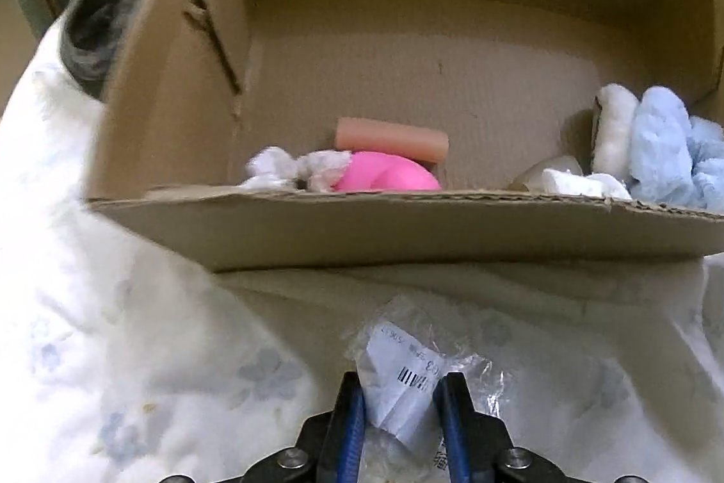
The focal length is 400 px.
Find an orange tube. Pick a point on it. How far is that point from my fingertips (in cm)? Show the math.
Where the fingertips would meet: at (401, 382), depth ≈ 13.1 cm
Orange tube: at (355, 134), depth ≈ 16.5 cm
Ahead = object depth - fingertip depth = 16.5 - 13.1 = 3.4 cm
Right of the fingertips ≈ -2.1 cm
Down from the fingertips ≈ -9.9 cm
Distance = √(ahead² + right² + down²) = √(3.4² + (-2.1)² + (-9.9)²) = 10.7 cm
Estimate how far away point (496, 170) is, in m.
0.185
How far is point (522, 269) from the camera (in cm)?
16.4
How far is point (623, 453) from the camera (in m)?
0.145
